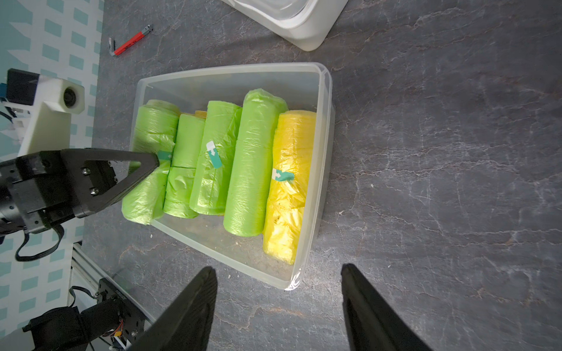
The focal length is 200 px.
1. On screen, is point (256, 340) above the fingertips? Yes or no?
No.
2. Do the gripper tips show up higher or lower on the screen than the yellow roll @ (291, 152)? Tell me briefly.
The gripper tips are lower in the photo.
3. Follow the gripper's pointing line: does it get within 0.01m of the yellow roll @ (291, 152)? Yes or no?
No
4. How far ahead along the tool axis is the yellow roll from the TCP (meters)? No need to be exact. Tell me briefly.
0.11m along the approach axis.
